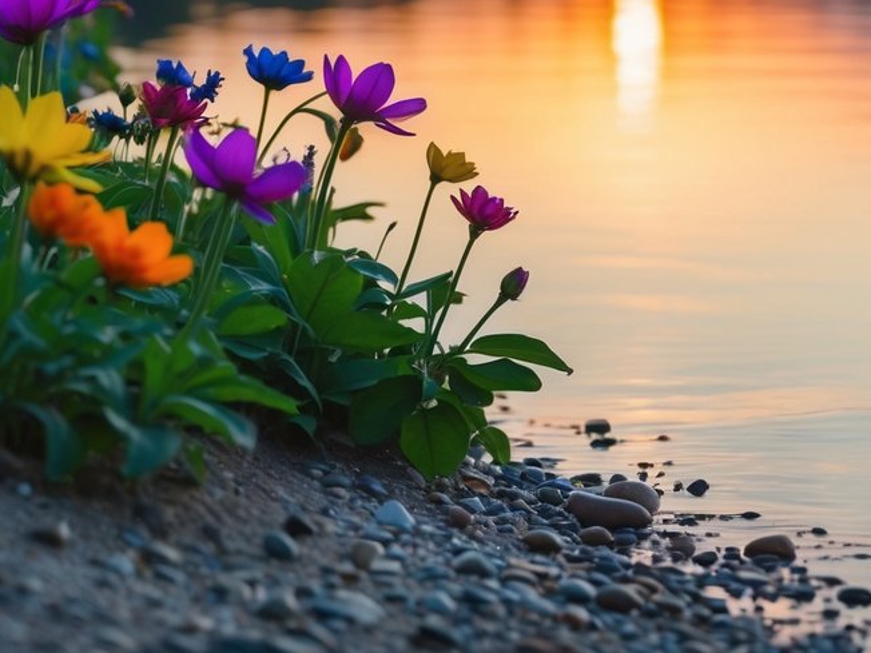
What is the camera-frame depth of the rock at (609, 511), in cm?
547.7
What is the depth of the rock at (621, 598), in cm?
460.9
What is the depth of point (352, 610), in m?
4.09
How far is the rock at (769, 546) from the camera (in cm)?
530.9
